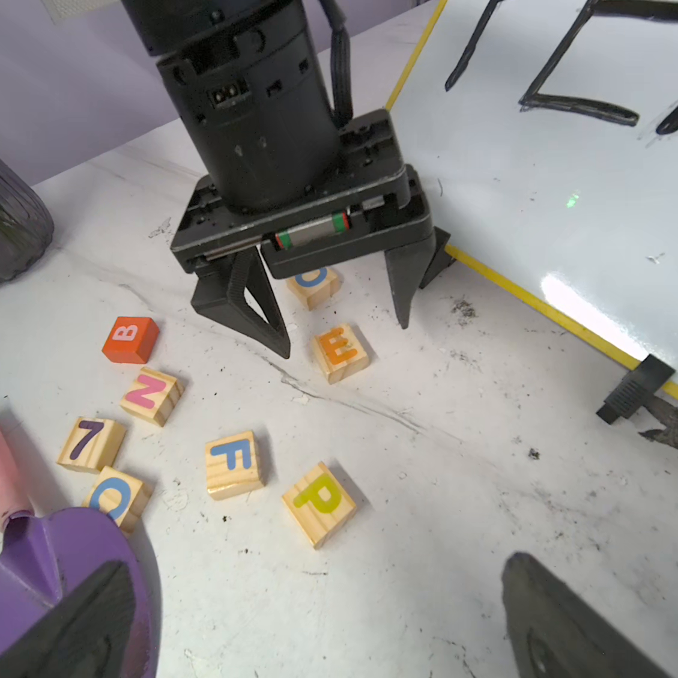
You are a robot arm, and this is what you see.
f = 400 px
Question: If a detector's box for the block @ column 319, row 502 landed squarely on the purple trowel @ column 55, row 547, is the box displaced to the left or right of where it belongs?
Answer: left

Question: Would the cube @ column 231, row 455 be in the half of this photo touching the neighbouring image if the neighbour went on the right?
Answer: no

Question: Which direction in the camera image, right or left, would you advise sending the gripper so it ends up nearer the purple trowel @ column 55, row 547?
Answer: left

